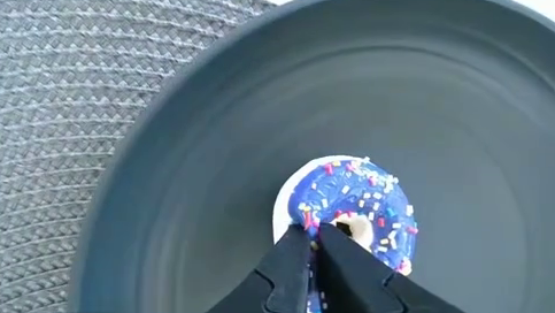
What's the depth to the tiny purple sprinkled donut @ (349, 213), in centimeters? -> Depth: 11.7 centimeters.
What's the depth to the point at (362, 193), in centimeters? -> Depth: 11.6 centimeters.
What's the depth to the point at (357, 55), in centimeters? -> Depth: 12.2 centimeters.
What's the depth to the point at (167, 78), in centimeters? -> Depth: 12.3 centimeters.
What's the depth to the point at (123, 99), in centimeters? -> Depth: 12.0 centimeters.
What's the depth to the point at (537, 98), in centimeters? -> Depth: 13.6 centimeters.
